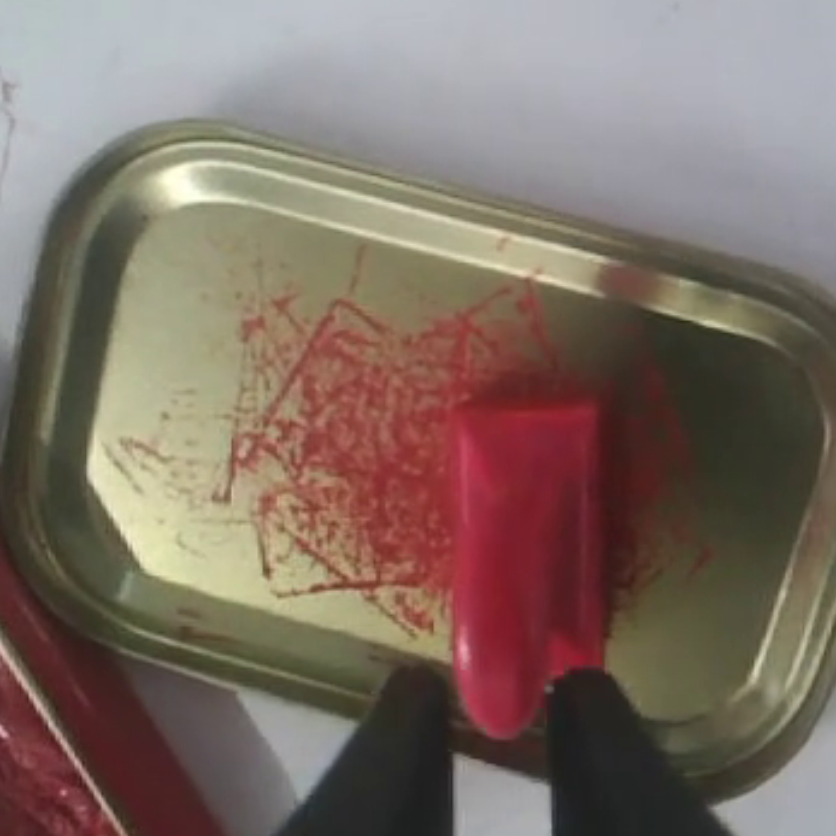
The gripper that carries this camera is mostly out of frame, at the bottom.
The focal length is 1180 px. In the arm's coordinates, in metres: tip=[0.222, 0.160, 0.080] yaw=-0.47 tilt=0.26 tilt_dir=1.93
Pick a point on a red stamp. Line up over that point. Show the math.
Red stamp: pixel (531, 540)
Going straight down, the gripper lands at: (539, 711)
Gap right in the picture ≈ -0.003 m
Gap up in the picture ≈ 0.020 m
Picture right, in the arm's axes = (cos(yaw), sin(yaw)) = (cos(-0.47), sin(-0.47)) = (0.892, -0.453)
Picture up, in the arm's axes = (-sin(yaw), cos(yaw)) = (0.453, 0.892)
Move = gap right * picture right + gap up * picture up = -0.003 * (0.892, -0.453) + 0.020 * (0.453, 0.892) = (0.006, 0.019) m
Goal = tip + move = (0.222, 0.160) + (0.006, 0.019) = (0.228, 0.179) m
Distance to move = sqrt(0.006^2 + 0.019^2) = 0.01992 m
Lined up already (within 0.02 m)? 0.01992 < 0.02, so yes
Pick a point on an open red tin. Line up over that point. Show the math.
Open red tin: pixel (140, 772)
Going straight down, the gripper lands at: (539, 711)
Gap right in the picture ≈ -0.071 m
Gap up in the picture ≈ -0.030 m
Picture right, in the arm's axes = (cos(yaw), sin(yaw)) = (cos(-0.47), sin(-0.47)) = (0.892, -0.453)
Picture up, in the arm's axes = (-sin(yaw), cos(yaw)) = (0.453, 0.892)
Move = gap right * picture right + gap up * picture up = -0.071 * (0.892, -0.453) + (-0.030) * (0.453, 0.892) = (-0.077, 0.005) m
Goal = tip + move = (0.222, 0.160) + (-0.077, 0.005) = (0.145, 0.165) m
Distance to move = sqrt((-0.077)^2 + 0.005^2) = 0.077 m
Lined up already (within 0.02 m)? 0.077 >= 0.02, so no
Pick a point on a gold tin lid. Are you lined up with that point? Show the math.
Gold tin lid: pixel (177, 297)
Going straight down, the gripper lands at: (539, 711)
Gap right in the picture ≈ -0.067 m
Gap up in the picture ≈ 0.049 m
Picture right, in the arm's axes = (cos(yaw), sin(yaw)) = (cos(-0.47), sin(-0.47)) = (0.892, -0.453)
Picture up, in the arm's axes = (-sin(yaw), cos(yaw)) = (0.453, 0.892)
Move = gap right * picture right + gap up * picture up = -0.067 * (0.892, -0.453) + 0.049 * (0.453, 0.892) = (-0.038, 0.074) m
Goal = tip + move = (0.222, 0.160) + (-0.038, 0.074) = (0.184, 0.234) m
Distance to move = sqrt((-0.038)^2 + 0.074^2) = 0.083 m
Lined up (within 0.02 m)? 0.083 >= 0.02, so no
